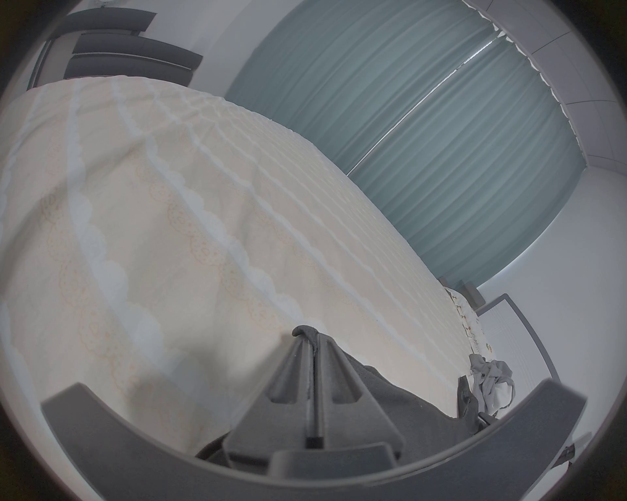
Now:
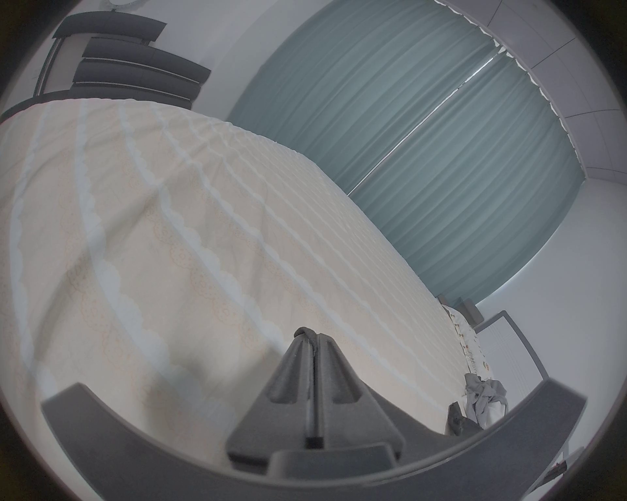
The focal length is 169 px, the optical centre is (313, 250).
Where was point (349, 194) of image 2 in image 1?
[348, 174]
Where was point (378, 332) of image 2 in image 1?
[383, 298]
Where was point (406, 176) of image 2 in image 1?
[406, 156]
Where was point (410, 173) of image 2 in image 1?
[410, 153]
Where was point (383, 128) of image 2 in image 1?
[381, 108]
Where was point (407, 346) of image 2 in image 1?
[414, 317]
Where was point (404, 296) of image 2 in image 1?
[407, 270]
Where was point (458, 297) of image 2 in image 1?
[460, 280]
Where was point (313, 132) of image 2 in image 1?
[310, 113]
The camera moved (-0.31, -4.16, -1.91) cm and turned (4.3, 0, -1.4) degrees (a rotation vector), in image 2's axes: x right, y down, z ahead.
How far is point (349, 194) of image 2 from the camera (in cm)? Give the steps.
Match in image 1: (348, 174)
Lens distortion: small
Without the rotation = (348, 174) rotated by (-4.3, 0, 1.4) degrees = (349, 190)
Parallax in y = 190 − 194 = -4 px, too small to triangulate
Estimated depth ≈ 144.9 cm
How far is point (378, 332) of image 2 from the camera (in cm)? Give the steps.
Match in image 1: (383, 298)
Lens distortion: too large to triangulate
Estimated depth ≈ 24.6 cm
